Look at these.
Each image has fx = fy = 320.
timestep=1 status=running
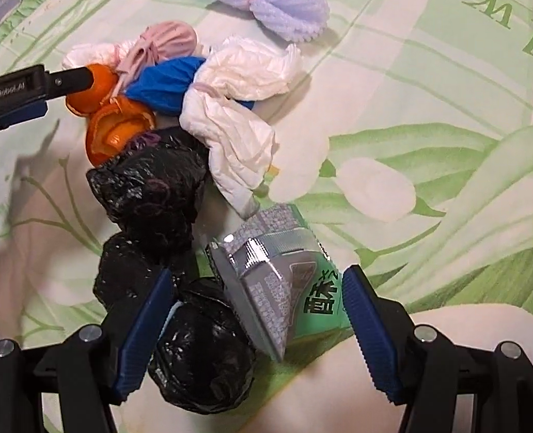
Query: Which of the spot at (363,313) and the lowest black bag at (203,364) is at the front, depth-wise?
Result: the spot at (363,313)
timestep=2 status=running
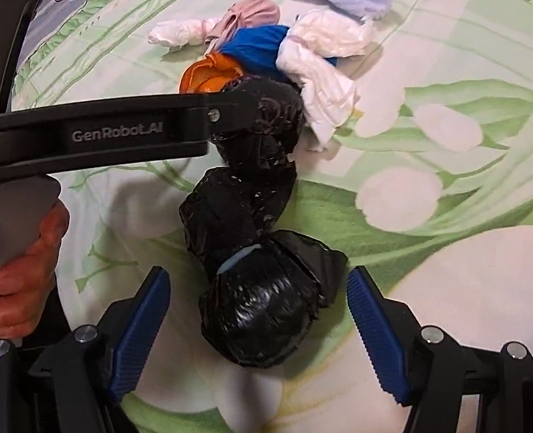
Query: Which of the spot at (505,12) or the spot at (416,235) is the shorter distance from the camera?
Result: the spot at (416,235)
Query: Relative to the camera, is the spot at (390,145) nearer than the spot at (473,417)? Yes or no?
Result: no
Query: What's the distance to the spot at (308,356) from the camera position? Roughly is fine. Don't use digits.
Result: fifteen centimetres
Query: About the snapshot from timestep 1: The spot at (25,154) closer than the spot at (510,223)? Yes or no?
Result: no
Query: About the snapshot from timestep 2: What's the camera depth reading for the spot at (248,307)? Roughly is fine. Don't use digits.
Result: thirteen centimetres
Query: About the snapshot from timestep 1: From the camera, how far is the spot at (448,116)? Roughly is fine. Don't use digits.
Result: nineteen centimetres
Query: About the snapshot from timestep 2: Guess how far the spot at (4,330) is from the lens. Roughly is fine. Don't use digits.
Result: ten centimetres
